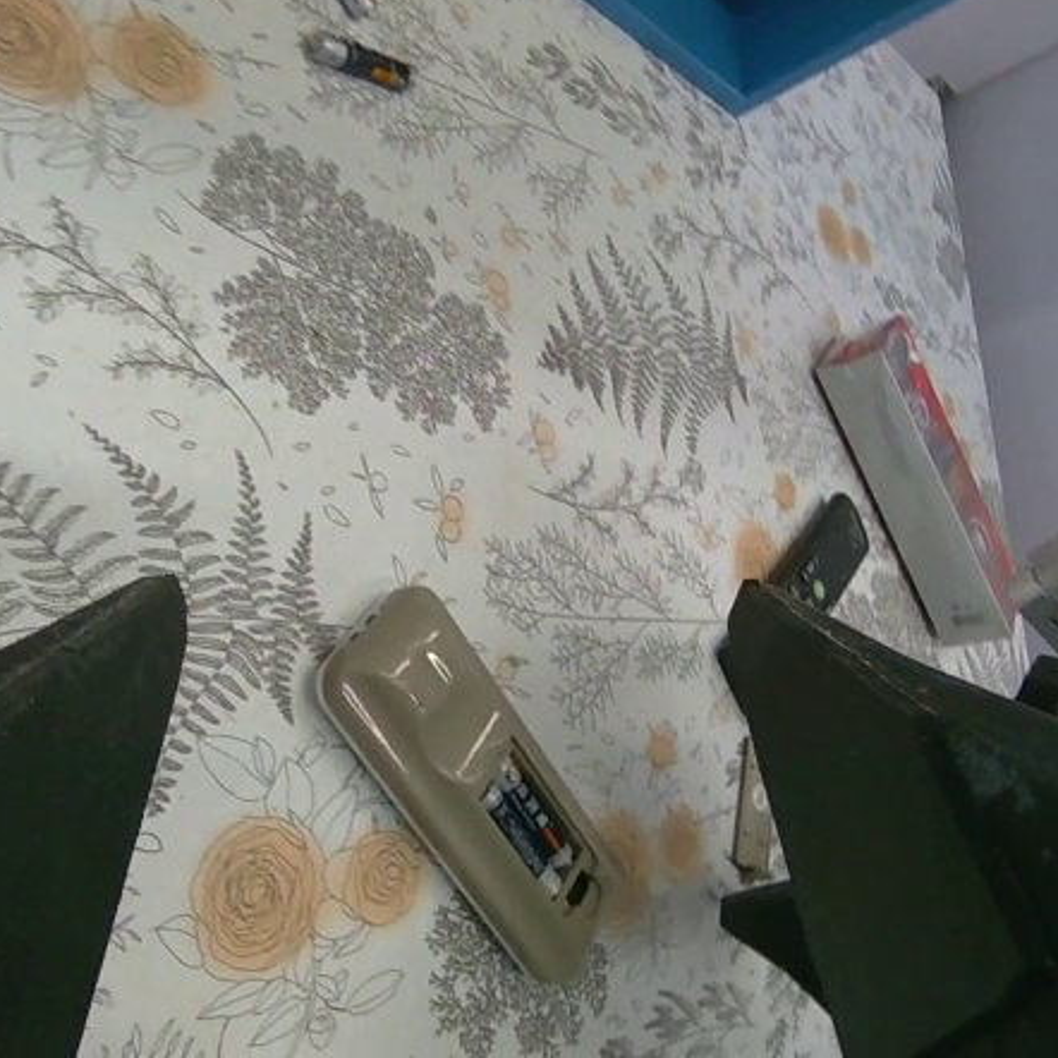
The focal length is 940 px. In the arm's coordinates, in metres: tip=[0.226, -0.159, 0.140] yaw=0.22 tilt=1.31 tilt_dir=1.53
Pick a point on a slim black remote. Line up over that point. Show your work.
Slim black remote: pixel (824, 556)
Where the gripper would land: (117, 676)
Error right in the picture ~ 0.343 m
Error up in the picture ~ 0.090 m
Picture right, in the arm's axes = (cos(yaw), sin(yaw)) = (cos(0.22), sin(0.22)) = (0.976, 0.218)
Picture up, in the arm's axes = (-sin(yaw), cos(yaw)) = (-0.218, 0.976)
Move = error right * picture right + error up * picture up = 0.343 * (0.976, 0.218) + 0.090 * (-0.218, 0.976) = (0.315, 0.163) m
Target = tip + move = (0.226, -0.159) + (0.315, 0.163) = (0.541, 0.004) m
Distance to move = sqrt(0.315**2 + 0.163**2) = 0.355 m
Lined up before moving (within 0.02 m)? 0.355 >= 0.02, so no
